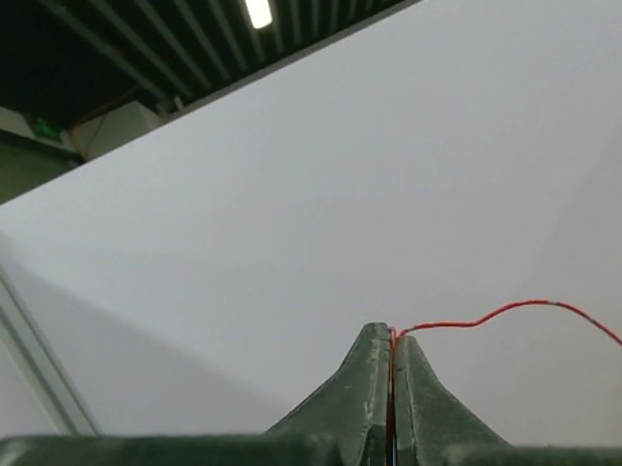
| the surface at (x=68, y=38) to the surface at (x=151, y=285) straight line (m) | 2.753 |
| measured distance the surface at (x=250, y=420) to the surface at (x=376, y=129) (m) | 0.403 |
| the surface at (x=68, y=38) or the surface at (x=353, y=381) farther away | surface at (x=68, y=38) |
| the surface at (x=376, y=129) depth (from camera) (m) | 0.741 |
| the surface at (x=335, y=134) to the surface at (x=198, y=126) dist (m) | 0.165 |
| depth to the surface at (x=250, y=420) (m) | 0.753 |
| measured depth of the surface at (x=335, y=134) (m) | 0.741 |
